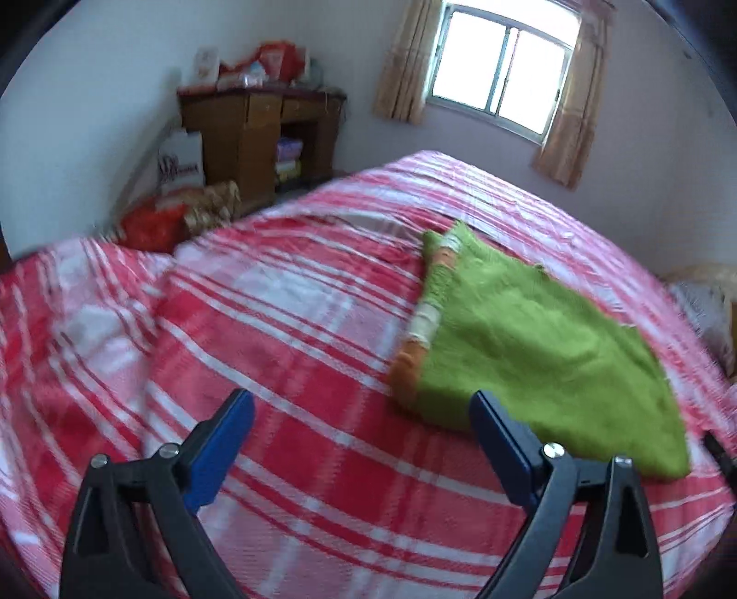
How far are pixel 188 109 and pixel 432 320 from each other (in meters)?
1.69

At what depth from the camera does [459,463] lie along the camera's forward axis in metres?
0.14

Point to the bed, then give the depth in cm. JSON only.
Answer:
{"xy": [285, 331], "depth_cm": 17.9}

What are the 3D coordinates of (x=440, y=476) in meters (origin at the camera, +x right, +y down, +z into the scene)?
(0.044, 0.090, 0.131)

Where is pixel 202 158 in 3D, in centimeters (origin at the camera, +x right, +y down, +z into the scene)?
(-84.3, -82.9, 117.3)

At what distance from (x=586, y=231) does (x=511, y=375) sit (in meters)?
1.13

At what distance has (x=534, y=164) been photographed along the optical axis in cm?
145.9

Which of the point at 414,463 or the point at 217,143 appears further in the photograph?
the point at 217,143

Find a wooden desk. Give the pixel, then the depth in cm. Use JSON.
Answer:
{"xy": [257, 138], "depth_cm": 114.6}

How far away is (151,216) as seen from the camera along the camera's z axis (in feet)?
3.24

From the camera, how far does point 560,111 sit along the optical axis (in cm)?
112.8

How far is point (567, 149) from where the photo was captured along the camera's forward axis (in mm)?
1221

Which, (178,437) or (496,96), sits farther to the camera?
(496,96)

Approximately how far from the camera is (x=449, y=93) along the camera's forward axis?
1478 mm

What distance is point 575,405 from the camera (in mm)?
165

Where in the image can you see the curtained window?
(502, 77)

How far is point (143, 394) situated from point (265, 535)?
0.10 meters

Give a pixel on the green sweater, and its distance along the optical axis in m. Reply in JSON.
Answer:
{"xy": [540, 350], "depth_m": 0.200}

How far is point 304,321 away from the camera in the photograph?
0.19 m

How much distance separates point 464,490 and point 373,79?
7.426 feet

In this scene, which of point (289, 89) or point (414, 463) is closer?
point (414, 463)
